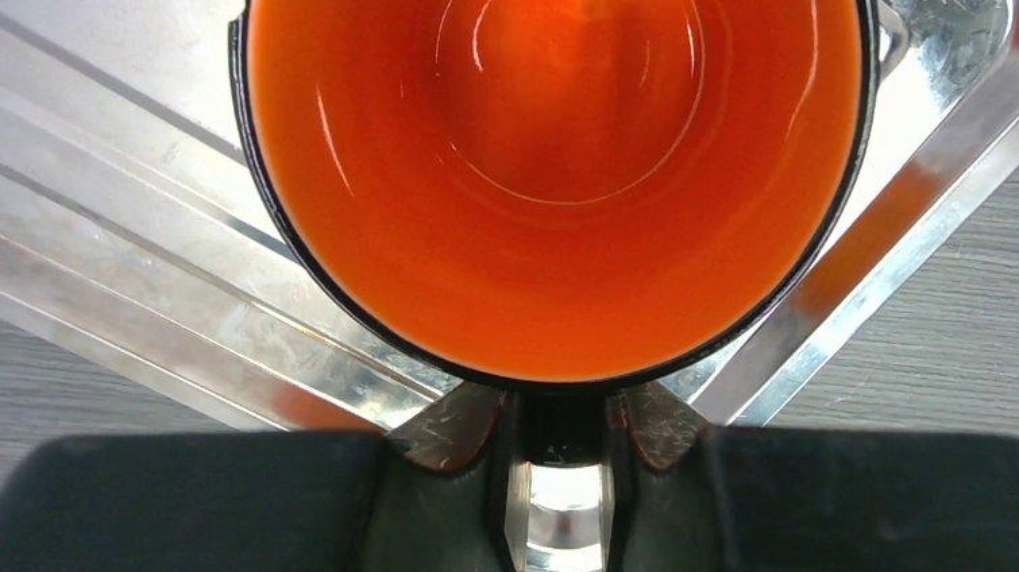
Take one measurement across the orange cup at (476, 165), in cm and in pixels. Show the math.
Real span ~ 9.7 cm
Edge pixels: (250, 165), (857, 165)
Span in the image = 857 - 250 = 607 px
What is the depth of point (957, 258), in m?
0.18
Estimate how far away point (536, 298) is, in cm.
11.5
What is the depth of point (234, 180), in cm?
17.5
